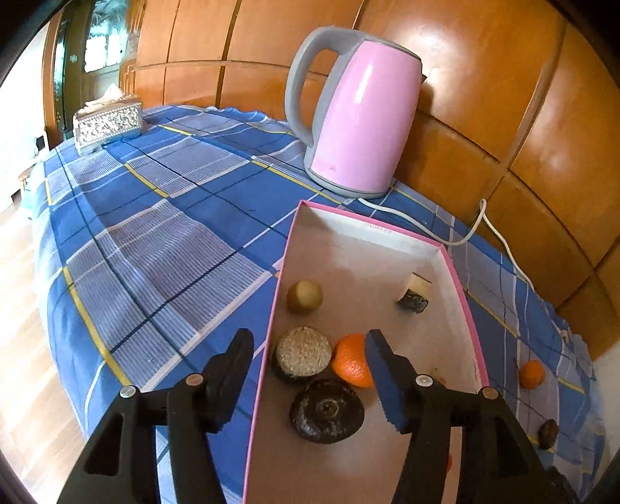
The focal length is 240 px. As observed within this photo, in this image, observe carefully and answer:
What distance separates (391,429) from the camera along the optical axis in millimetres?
137

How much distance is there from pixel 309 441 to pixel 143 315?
0.482ft

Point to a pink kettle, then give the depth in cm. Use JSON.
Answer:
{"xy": [360, 116], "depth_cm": 25.1}

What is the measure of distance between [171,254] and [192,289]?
4.6 centimetres

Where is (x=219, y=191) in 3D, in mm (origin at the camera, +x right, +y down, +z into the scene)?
(-113, -100, 276)

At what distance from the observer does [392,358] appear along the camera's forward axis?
8.7cm

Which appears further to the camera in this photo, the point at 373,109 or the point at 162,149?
the point at 162,149

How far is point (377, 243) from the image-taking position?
0.880 feet

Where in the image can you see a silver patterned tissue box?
[108,124]

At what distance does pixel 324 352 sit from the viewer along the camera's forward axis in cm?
14.0

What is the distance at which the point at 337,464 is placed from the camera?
11.5 cm

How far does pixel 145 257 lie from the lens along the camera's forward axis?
0.182 metres

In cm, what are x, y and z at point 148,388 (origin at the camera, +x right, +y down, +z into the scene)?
(-10.5, 7.8, 11.7)

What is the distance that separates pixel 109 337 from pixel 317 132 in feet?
1.099

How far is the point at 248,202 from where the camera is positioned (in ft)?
0.898

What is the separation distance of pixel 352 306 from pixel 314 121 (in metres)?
0.258

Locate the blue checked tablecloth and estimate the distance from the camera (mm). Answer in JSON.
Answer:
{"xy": [162, 232], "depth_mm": 208}

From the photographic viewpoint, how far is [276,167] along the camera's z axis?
34.4 cm

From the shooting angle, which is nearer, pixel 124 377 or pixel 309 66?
pixel 124 377

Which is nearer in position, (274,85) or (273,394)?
(273,394)

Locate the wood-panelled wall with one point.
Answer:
(503, 97)
